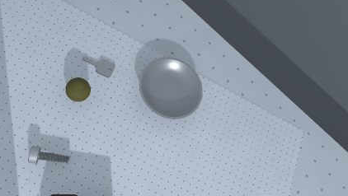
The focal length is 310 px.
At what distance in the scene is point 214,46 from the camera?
485mm

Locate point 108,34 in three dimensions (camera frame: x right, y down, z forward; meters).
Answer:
(-0.093, -0.090, 0.434)

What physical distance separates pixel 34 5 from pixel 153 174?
275mm

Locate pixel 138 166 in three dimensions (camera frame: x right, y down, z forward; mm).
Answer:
(-44, 87, 386)

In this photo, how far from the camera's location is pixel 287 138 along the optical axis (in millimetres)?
469

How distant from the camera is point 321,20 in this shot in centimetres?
56.7

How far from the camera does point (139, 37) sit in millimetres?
448

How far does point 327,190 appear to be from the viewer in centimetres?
46.1

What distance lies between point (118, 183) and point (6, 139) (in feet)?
0.451

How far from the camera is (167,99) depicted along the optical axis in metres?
0.424

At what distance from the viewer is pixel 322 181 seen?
1.520 feet

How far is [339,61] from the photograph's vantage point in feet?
1.975

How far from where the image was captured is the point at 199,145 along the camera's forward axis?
42.0 centimetres

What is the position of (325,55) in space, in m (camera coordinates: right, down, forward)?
(0.298, -0.083, 0.611)
